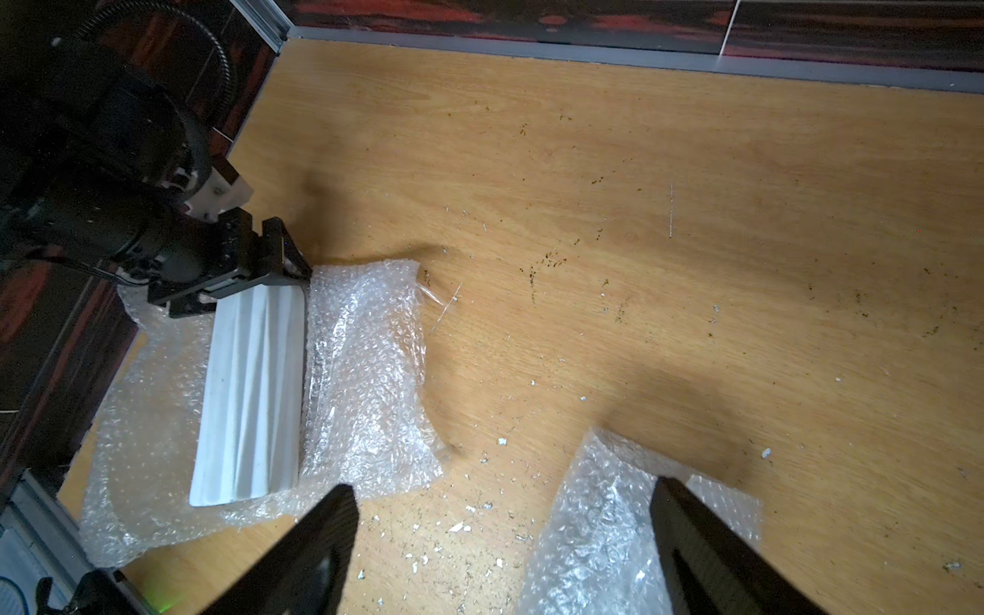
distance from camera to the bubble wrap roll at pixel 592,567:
194 mm
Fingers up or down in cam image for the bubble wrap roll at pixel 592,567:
Down
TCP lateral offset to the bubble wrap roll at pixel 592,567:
Right by 54 mm
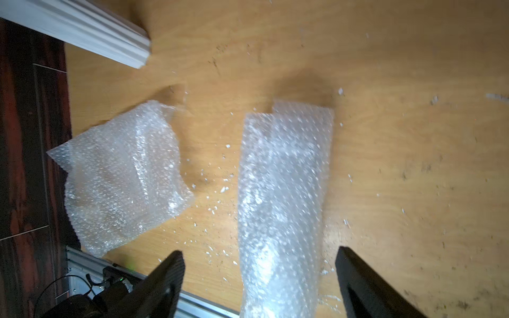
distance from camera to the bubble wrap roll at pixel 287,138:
203 mm
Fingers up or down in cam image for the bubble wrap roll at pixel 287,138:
Up
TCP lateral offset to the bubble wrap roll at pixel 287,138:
Right by 34 mm
